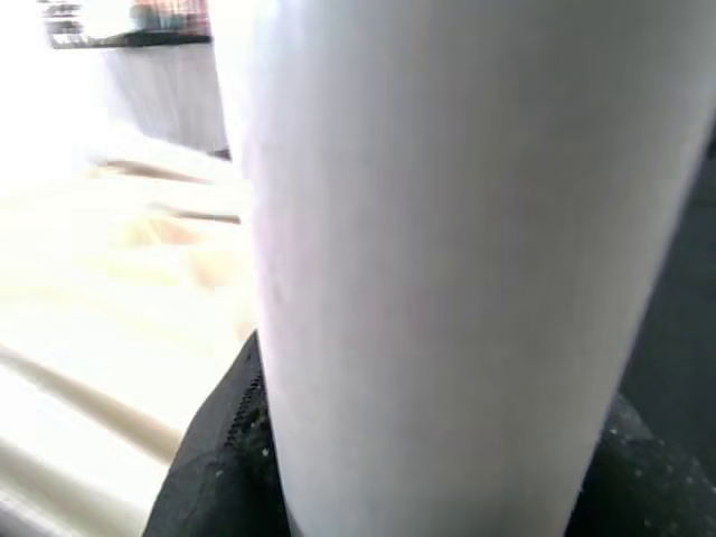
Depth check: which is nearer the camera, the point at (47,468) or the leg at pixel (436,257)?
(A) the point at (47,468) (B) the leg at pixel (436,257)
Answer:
B
